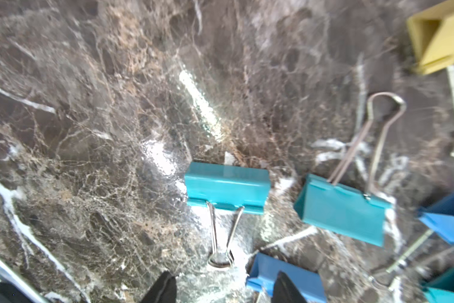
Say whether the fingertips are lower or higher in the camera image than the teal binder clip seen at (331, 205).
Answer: Lower.
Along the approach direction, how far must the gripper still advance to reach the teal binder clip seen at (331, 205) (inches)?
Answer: Around 1.5 inches.
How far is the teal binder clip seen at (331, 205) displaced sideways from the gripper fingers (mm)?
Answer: Right: 65 millimeters.
